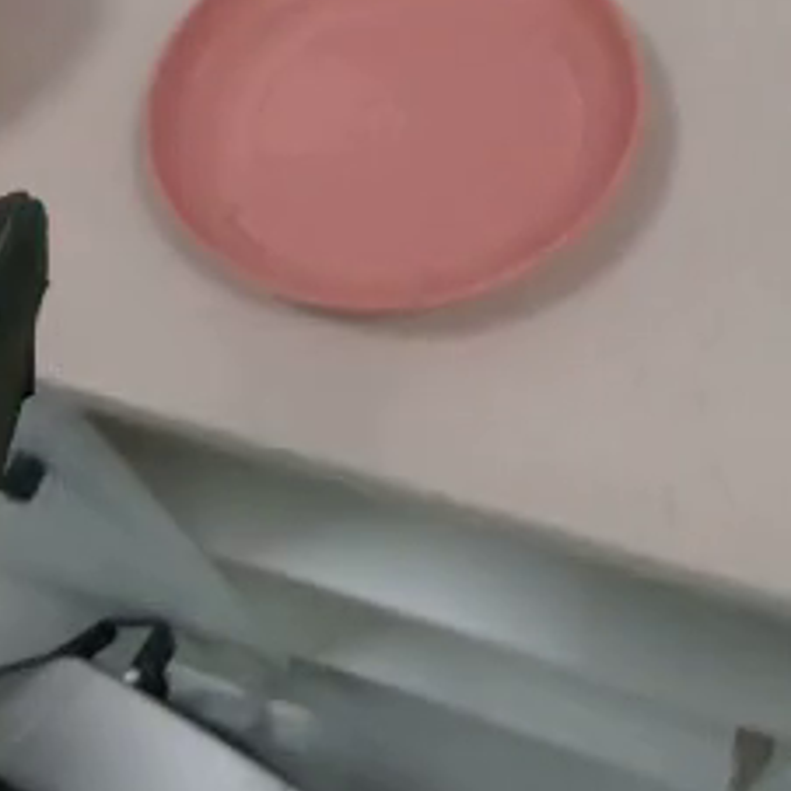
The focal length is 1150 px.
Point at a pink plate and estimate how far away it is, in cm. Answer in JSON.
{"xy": [393, 92], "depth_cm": 44.6}
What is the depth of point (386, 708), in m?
1.068
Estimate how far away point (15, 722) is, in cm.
93.9
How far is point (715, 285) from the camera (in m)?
0.393
